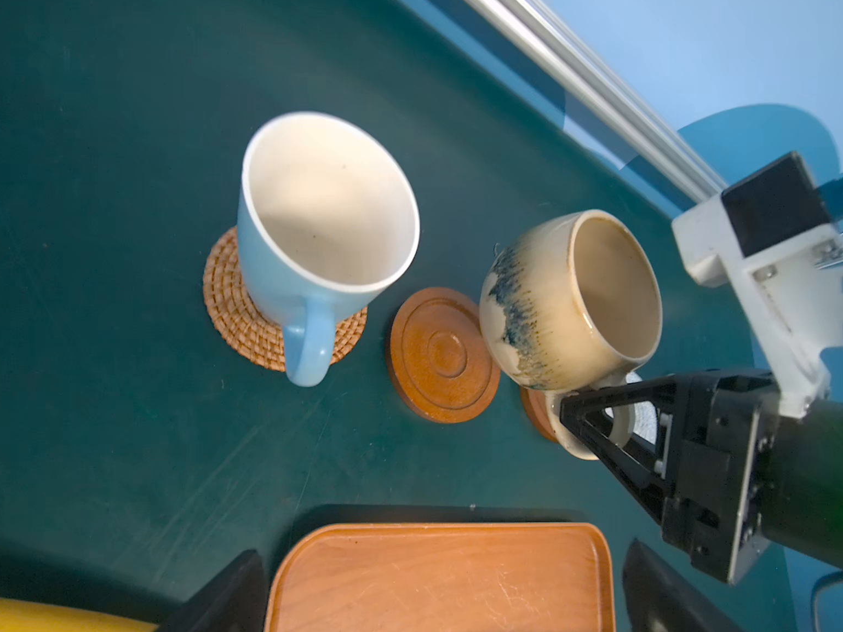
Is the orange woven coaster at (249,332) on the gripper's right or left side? Should be left.
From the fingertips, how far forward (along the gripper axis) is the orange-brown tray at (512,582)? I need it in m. Still 0.128 m.
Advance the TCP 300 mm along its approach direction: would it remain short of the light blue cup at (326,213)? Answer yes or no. no
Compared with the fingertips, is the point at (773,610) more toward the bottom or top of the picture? The point at (773,610) is closer to the bottom edge than the fingertips.
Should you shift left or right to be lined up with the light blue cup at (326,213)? Left!
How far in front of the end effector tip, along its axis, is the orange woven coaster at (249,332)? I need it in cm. Roughly 15.2 cm ahead of the tips.
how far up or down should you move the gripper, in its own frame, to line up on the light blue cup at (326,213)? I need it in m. It's 0.057 m up.
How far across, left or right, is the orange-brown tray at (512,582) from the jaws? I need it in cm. 6.0 cm to the right.
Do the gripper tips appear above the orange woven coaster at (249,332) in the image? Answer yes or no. No.
